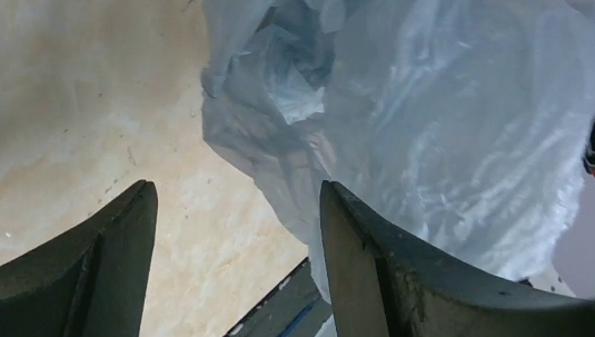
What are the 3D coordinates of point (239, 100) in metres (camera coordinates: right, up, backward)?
(-0.021, 0.024, -0.170)

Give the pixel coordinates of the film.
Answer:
(414, 73)

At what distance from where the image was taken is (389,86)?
146 millimetres

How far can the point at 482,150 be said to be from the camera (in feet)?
0.490

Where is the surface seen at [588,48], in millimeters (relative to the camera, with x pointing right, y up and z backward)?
(86, 36, -150)

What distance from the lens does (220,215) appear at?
277 millimetres

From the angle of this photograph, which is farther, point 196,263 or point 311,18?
point 196,263

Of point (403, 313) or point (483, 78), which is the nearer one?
point (403, 313)

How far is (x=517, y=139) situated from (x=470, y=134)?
0.042 ft

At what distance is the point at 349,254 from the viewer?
112 millimetres

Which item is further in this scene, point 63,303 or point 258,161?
point 258,161

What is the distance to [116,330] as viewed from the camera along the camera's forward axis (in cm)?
10.1

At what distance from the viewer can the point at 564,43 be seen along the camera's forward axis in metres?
0.147

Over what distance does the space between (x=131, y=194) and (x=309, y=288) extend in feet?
1.141

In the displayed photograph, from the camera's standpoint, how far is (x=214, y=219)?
10.73 inches

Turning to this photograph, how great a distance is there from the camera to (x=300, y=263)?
42.0 centimetres

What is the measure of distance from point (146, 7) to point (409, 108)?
105 millimetres

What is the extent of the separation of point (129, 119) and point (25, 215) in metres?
0.054
